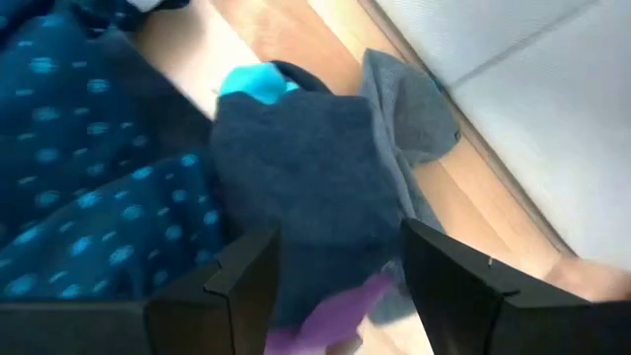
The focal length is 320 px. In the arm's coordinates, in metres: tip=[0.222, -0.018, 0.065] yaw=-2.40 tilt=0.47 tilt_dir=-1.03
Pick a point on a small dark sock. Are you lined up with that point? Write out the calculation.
Small dark sock: pixel (307, 177)
Where the gripper would land: (332, 227)
Offset right in the image ≈ -0.010 m
Offset up in the image ≈ 0.021 m
Image right, in the arm's axes = (cos(yaw), sin(yaw)) = (cos(-2.40), sin(-2.40)) = (-0.737, -0.675)
Image up, in the arm's axes = (-sin(yaw), cos(yaw)) = (0.675, -0.737)
Move = offset right × image right + offset up × image up = -0.010 × (-0.737, -0.675) + 0.021 × (0.675, -0.737) = (0.022, -0.009) m
New position = tip + move = (0.222, -0.018) + (0.022, -0.009) = (0.244, -0.027) m
Distance to move = √(0.022² + (-0.009)²) = 0.024 m
Lined up (within 0.02 m)? 0.024 ≥ 0.02, so no
